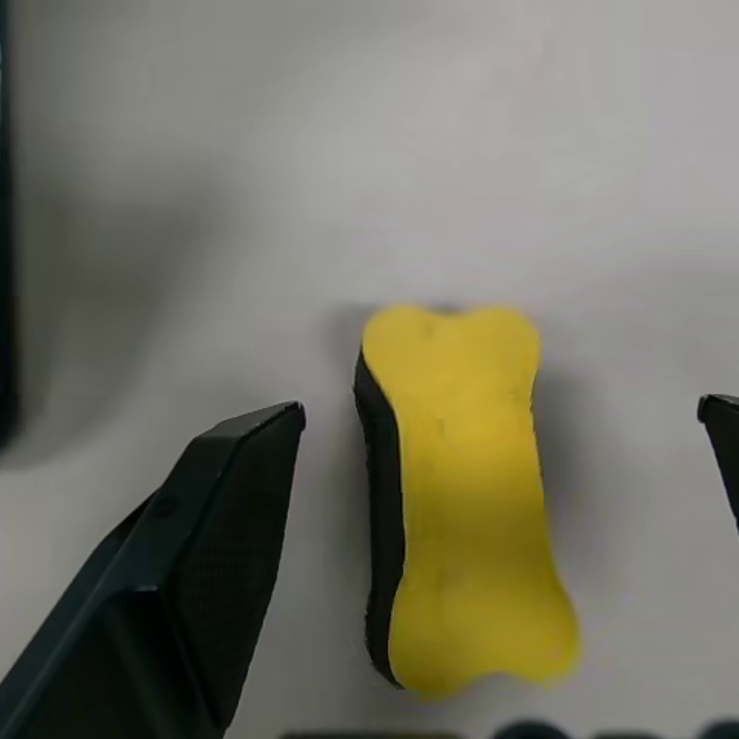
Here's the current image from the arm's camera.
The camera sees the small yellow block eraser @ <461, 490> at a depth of 107 mm.
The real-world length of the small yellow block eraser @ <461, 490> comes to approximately 65 mm.
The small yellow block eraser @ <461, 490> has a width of 31 mm.
